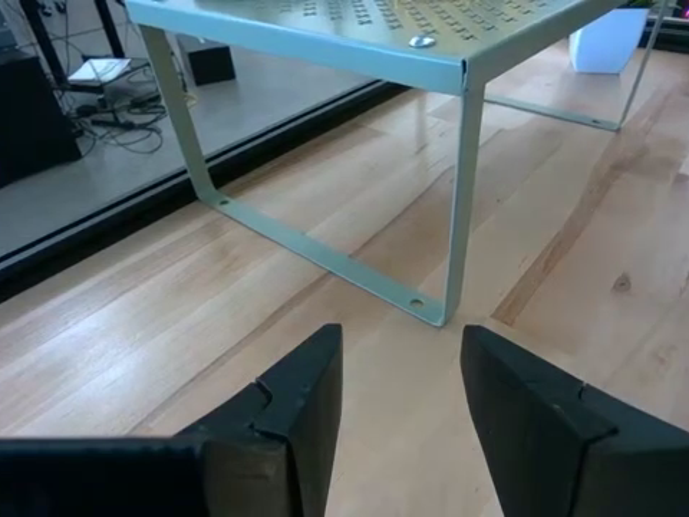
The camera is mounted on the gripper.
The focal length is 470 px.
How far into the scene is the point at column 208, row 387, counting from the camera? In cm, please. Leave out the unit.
22.1
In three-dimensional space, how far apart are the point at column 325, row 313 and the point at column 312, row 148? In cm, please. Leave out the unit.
20.1
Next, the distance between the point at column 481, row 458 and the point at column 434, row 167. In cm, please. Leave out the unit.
24.4
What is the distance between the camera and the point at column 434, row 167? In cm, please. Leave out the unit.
37.2
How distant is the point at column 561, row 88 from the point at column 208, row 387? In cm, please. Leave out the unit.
46.9
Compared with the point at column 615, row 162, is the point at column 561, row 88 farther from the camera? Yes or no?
Yes.
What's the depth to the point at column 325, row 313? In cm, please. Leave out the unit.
25.3
